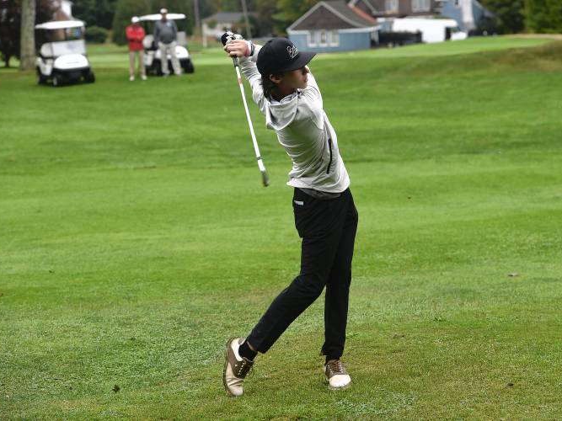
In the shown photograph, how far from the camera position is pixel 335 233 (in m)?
5.92

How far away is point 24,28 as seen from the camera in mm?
38691

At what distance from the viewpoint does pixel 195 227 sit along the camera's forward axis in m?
13.3

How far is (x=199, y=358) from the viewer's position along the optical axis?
6.83m

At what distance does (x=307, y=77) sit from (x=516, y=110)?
2111 cm

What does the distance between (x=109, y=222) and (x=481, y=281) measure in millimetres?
6373

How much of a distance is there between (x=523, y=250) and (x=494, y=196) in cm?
420

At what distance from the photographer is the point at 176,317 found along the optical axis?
8.06m

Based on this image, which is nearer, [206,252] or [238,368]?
[238,368]

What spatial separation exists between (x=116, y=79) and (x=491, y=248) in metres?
26.2

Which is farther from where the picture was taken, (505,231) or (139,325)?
(505,231)

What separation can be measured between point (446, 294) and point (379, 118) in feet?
59.5

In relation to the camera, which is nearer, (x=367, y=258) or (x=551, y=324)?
(x=551, y=324)

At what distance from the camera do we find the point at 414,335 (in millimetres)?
6905

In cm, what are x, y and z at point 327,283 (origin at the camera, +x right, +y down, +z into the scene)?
(29, 46, 620)

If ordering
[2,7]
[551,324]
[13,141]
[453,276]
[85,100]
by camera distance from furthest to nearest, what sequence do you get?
1. [2,7]
2. [85,100]
3. [13,141]
4. [453,276]
5. [551,324]

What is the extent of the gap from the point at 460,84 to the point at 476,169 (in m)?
12.7

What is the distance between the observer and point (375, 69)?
3403cm

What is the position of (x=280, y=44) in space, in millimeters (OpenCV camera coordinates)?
(-5, -967, 5696)

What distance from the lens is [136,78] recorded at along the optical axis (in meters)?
35.2

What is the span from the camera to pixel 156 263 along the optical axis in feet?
35.0

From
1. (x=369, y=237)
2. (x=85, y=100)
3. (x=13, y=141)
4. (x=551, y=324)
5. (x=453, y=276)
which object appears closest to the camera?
(x=551, y=324)

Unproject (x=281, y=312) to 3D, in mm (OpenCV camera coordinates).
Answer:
(5, 626, 5992)
